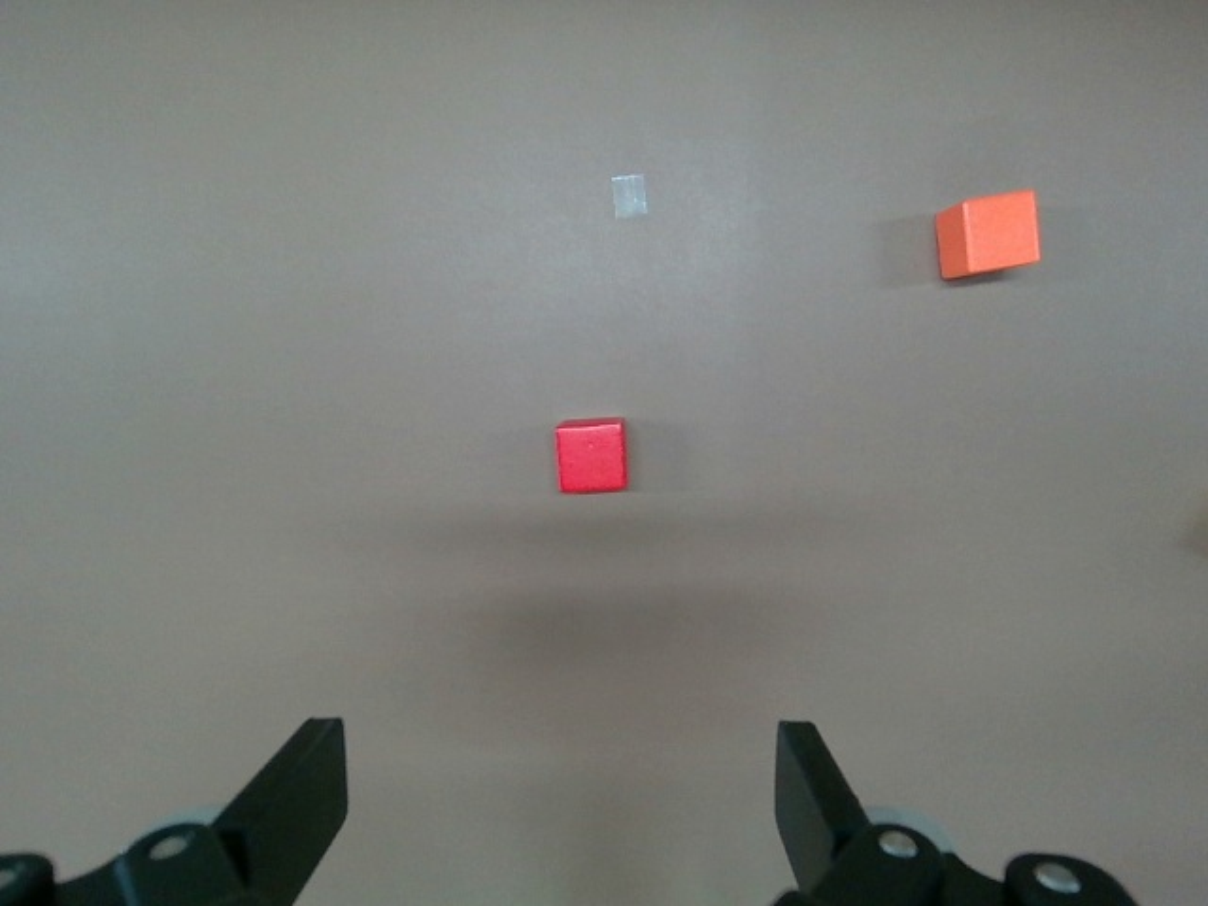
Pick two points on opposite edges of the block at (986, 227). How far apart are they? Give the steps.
Actual span ≈ 5.1 cm
Edge pixels: (982, 197), (994, 271)
Span in pixels = sqrt((994 - 982)^2 + (271 - 197)^2) = 75 px
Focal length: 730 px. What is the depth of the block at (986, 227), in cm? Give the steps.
Depth = focal length * actual span / span in pixels = 730 * 5.1 / 75 = 49.6 cm
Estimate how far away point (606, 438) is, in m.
0.527
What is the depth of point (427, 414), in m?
0.578
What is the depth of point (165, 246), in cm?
56.4
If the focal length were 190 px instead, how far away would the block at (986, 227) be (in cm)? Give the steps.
Depth = focal length * actual span / span in pixels = 190 * 5.1 / 75 = 12.9 cm
